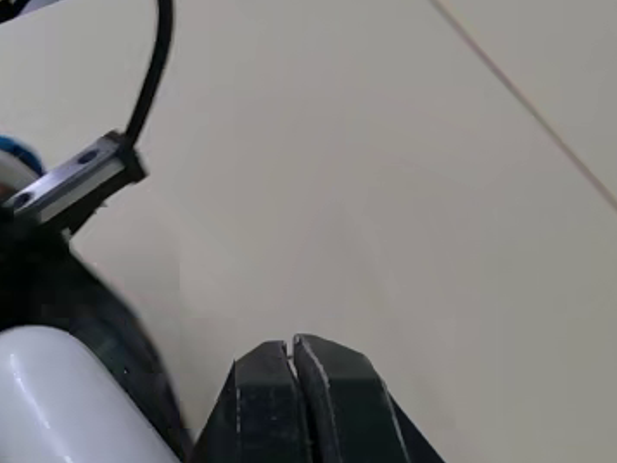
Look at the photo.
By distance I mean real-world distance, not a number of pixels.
(1) How much is the distance from pixel <75, 429> to pixel <23, 455>?
Solution: 0.8 centimeters
(2) Are the camera and pixel <6, 391> separated by more than 4.2 centimeters?
(A) Yes
(B) No
Solution: A
(3) Pixel <239, 386> — depth?
(A) 3.8 centimeters
(B) 7.5 centimeters
(C) 10.5 centimeters
(D) 5.4 centimeters
Solution: B
(4) Check if pixel <75, 429> is closer to camera than pixel <531, 92>.
(A) No
(B) Yes
Solution: B
(5) At what distance from the camera does pixel <23, 455> appear?
(A) 2.0 centimeters
(B) 0.9 centimeters
(C) 4.2 centimeters
(D) 9.1 centimeters
Solution: D
